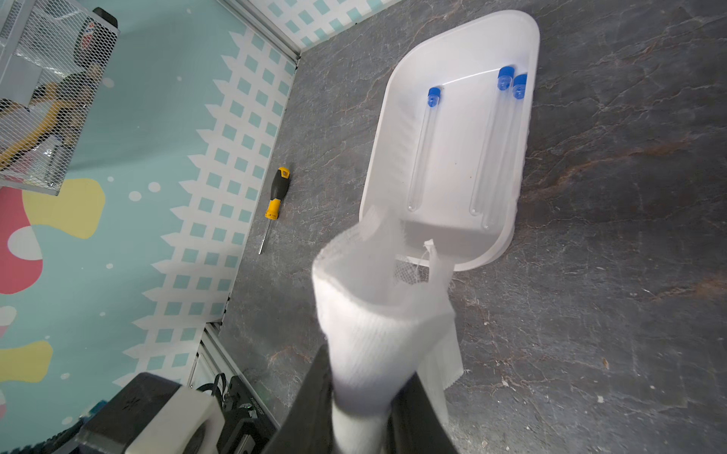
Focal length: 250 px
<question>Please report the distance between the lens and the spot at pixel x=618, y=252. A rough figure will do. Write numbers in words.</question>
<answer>Twenty-one centimetres</answer>
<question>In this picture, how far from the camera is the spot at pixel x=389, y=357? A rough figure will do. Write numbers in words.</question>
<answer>Seven centimetres</answer>
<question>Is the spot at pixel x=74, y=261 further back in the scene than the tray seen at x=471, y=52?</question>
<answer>Yes</answer>
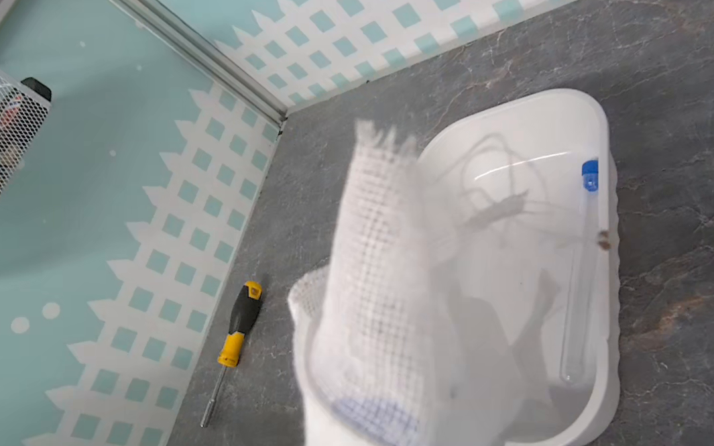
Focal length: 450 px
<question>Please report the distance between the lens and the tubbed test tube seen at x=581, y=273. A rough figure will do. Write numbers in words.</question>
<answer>Thirty-four centimetres</answer>
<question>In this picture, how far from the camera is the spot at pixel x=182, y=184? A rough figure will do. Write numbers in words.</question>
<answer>Seventy-six centimetres</answer>
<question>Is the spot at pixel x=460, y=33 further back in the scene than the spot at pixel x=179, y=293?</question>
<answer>No</answer>
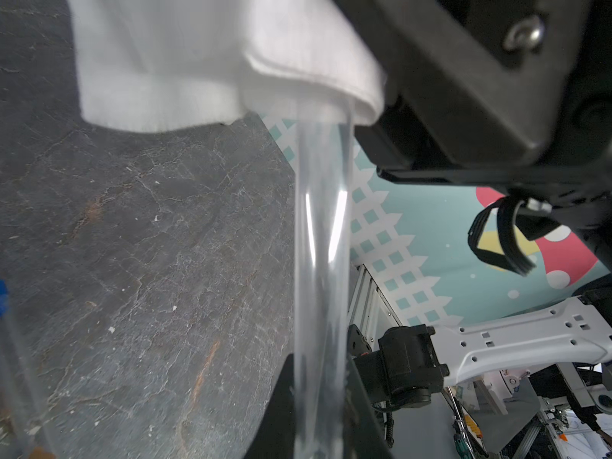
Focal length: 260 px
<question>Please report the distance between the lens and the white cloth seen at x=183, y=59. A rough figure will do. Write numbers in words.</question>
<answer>Six centimetres</answer>
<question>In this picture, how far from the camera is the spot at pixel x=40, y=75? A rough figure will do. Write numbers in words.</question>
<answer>Twenty-six centimetres</answer>
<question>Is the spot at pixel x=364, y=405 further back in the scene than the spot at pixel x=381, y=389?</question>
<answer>No</answer>
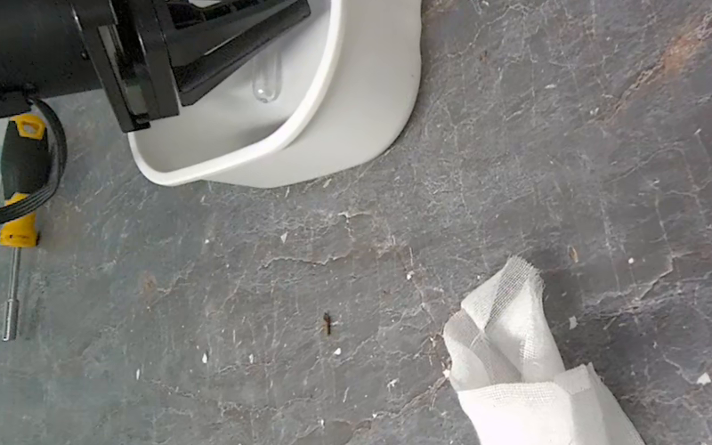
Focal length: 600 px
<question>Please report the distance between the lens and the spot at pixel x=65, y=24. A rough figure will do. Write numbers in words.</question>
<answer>Twenty-nine centimetres</answer>
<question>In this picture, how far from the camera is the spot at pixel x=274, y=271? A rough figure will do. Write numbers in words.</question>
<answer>Thirty-six centimetres</answer>
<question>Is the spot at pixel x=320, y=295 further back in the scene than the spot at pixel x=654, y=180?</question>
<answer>Yes</answer>
